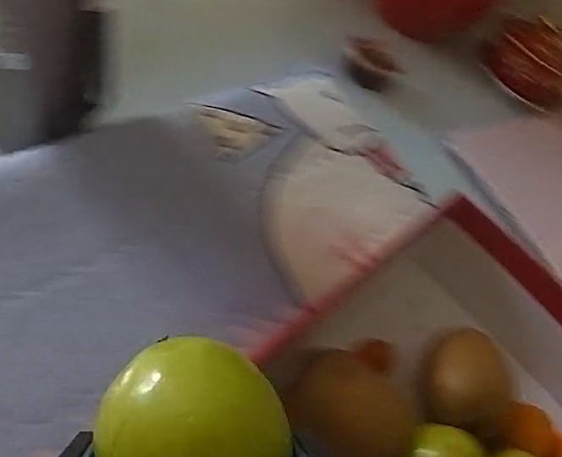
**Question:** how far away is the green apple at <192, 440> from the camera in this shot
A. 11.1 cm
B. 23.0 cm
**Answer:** A

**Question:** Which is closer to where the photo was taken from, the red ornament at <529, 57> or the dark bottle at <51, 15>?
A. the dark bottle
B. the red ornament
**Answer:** A

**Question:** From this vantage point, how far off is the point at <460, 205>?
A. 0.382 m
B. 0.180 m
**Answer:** A

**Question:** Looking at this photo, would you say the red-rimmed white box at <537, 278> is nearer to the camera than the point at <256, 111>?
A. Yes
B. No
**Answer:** A

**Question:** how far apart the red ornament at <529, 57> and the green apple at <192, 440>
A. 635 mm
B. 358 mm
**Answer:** A

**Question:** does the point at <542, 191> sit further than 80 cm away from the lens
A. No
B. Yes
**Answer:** A

